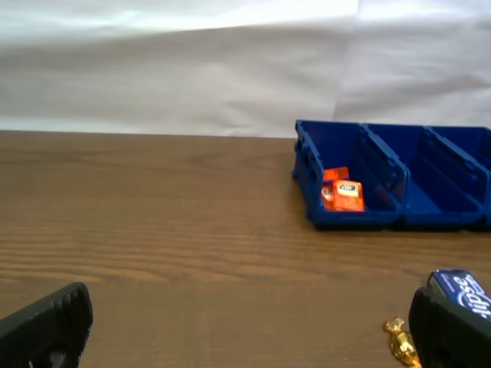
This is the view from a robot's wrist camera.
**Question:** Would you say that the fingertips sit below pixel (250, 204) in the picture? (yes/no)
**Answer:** Yes.

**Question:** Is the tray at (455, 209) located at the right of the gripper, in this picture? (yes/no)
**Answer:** yes

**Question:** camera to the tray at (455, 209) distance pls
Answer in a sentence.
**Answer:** In camera coordinates, the tray at (455, 209) has a depth of 41.6 cm.

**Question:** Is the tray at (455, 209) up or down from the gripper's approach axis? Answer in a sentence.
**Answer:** For pointing at the tray at (455, 209), the required vertical shift in the gripper's frame is down.

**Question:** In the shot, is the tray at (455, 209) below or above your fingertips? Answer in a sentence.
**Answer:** In the shot, the tray at (455, 209) is above the fingertips.

